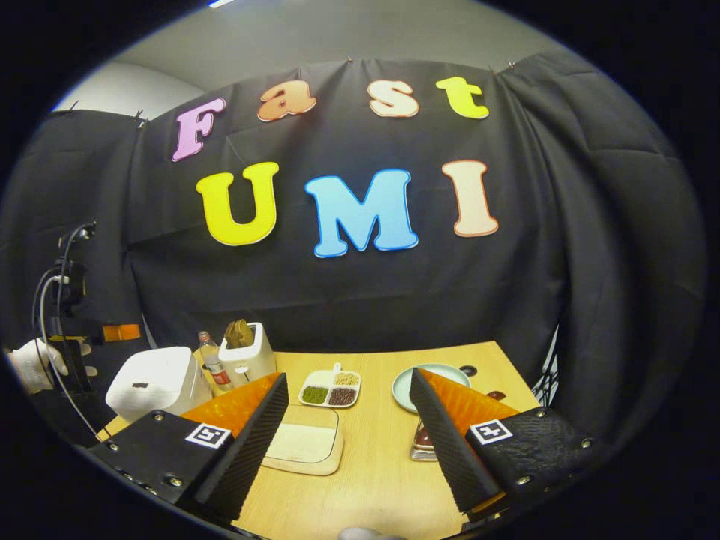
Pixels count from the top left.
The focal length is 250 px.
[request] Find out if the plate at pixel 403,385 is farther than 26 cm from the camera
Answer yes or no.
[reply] Yes.
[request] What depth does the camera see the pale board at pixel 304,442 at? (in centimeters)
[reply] Roughly 35.9 cm.
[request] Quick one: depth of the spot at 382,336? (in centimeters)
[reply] I'd say 81.5 cm.
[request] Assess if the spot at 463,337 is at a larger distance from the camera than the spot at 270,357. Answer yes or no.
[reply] Yes.
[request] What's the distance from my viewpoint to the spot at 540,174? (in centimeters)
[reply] Estimated at 66.0 cm.
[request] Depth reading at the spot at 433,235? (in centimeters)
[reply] It's roughly 75.5 cm from the lens.
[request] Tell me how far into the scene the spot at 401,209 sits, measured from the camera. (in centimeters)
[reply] It's about 74.5 cm away.
